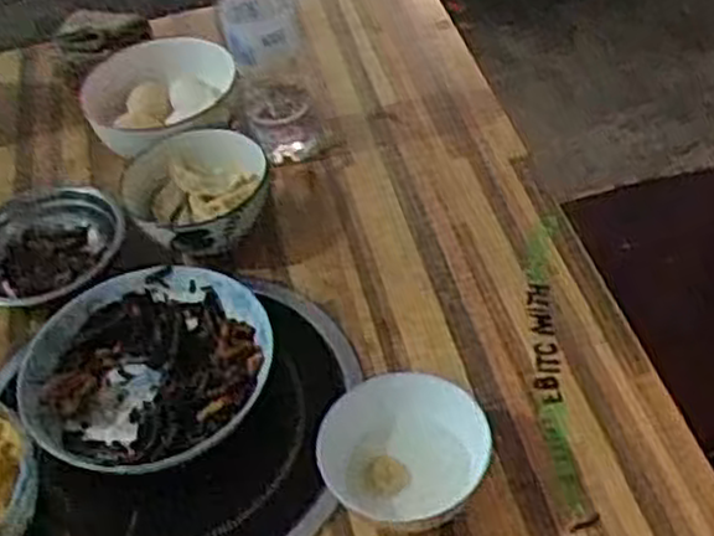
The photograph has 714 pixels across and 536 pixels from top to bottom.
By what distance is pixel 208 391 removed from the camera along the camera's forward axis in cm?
73.3

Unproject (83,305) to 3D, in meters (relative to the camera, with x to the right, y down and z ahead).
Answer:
(-0.228, 0.031, 0.793)

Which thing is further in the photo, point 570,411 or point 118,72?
point 118,72

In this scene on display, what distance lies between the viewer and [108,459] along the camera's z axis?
2.293 feet

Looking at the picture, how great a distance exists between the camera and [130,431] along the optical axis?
28.72 inches

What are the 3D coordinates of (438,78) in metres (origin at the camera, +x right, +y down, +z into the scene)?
(0.088, -0.205, 1.034)

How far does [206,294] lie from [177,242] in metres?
0.06

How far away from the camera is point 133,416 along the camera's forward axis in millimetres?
738

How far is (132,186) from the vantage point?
0.91m

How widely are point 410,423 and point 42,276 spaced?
41.5 centimetres

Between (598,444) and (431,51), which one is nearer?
(598,444)

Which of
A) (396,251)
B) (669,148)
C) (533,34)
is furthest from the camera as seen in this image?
(533,34)

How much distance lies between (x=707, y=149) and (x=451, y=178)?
144.6 centimetres

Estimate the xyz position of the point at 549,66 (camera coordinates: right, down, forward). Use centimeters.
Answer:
(51.9, -54.3, 256.5)

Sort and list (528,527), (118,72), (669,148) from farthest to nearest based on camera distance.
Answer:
(669,148) → (118,72) → (528,527)

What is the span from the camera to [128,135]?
35.63 inches

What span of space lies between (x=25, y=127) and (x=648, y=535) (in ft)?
2.84

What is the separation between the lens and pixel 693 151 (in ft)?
7.08

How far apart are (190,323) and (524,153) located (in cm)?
36.2

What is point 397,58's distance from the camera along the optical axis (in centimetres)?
106.2

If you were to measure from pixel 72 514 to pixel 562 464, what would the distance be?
14.80 inches

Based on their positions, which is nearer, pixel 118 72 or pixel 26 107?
pixel 118 72

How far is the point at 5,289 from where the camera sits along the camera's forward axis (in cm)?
87.4
